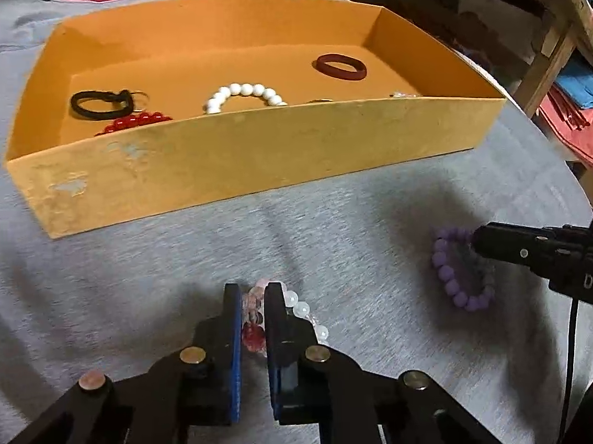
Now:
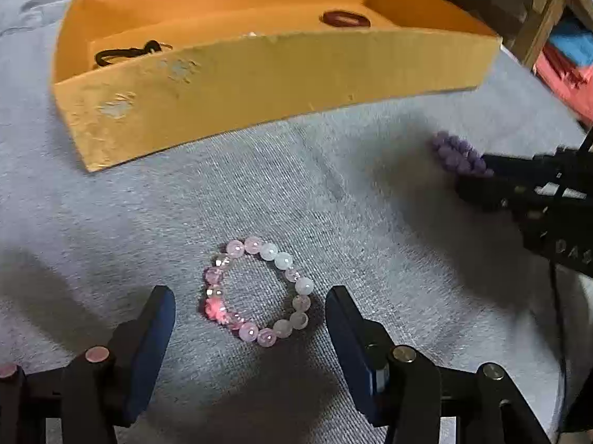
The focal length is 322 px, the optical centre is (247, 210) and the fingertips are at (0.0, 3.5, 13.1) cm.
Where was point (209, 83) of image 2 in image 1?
[167, 162]
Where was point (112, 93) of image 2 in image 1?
[65, 172]
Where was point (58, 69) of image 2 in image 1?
[15, 137]
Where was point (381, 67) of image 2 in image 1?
[364, 137]
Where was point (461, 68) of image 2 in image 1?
[456, 132]
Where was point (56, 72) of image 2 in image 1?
[13, 140]
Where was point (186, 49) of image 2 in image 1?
[140, 130]
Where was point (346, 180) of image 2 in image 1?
[310, 273]
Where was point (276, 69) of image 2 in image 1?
[244, 147]
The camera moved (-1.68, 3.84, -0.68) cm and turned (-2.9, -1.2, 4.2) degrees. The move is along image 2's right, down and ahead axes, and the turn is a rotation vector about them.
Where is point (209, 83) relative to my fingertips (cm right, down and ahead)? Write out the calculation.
Match in image 1: (167, 162)
Lens distortion: too large to triangulate
Estimated depth: about 15.5 cm
Right of the camera: about -2.0 cm
Down from the camera: about -6.5 cm
Offset = (right, down, depth) - fingertips = (-2.0, -6.5, 15.5) - (0.0, 3.5, 13.1) = (-2.0, -10.0, 2.4) cm
Between the fingers? no
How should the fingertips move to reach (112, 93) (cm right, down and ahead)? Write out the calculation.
Match in image 1: (65, 172)
Lens distortion: too large to triangulate
Estimated depth: about 13.7 cm
Right of the camera: about -6.5 cm
Down from the camera: about -5.6 cm
Offset = (right, down, depth) - fingertips = (-6.5, -5.6, 13.7) - (0.0, 3.5, 13.1) = (-6.5, -9.1, 0.6) cm
Between the fingers? no
